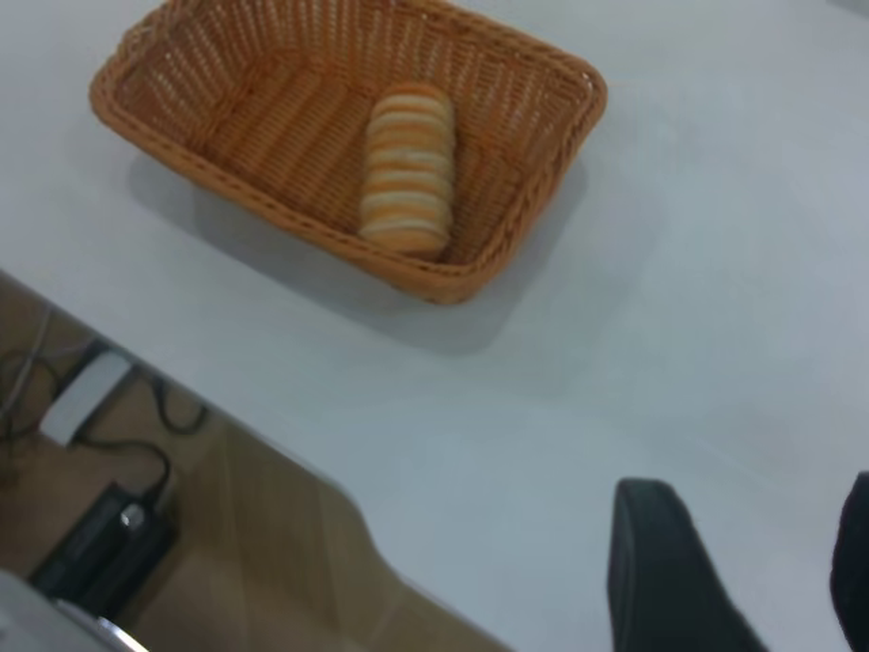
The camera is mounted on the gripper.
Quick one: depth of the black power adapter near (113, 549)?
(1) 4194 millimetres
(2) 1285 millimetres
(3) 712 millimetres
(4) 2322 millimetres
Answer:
2
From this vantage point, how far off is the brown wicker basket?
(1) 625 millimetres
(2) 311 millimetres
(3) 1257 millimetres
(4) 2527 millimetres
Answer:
1
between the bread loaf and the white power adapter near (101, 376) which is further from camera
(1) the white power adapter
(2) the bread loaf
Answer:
1
